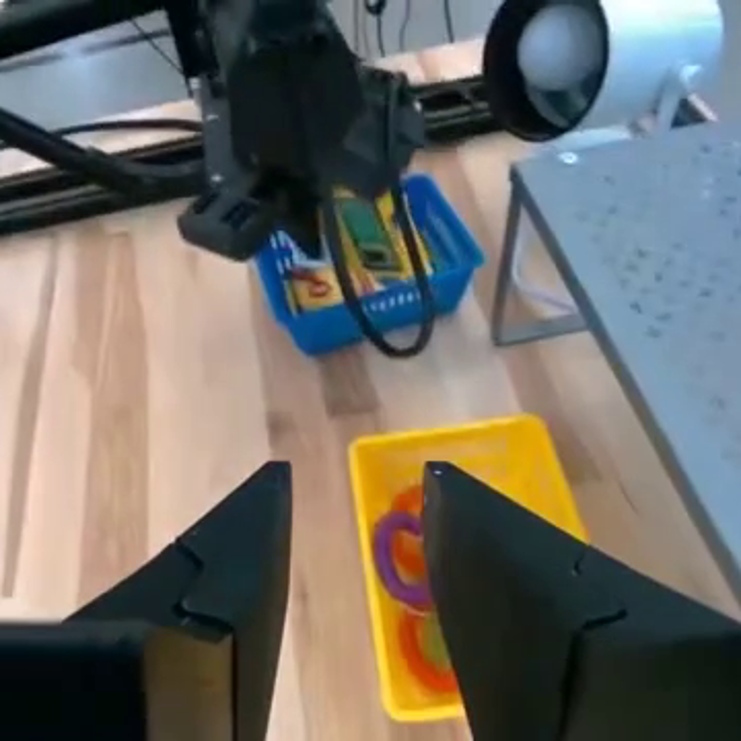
the blue bin at column 322, row 328 distance from fingertips ... 37.9 centimeters
sideways offset of the yellow bin at column 501, row 449 from fingertips ... Right 11.2 centimeters
end effector to the yellow bin at column 501, row 449 axial ... 26.1 centimeters
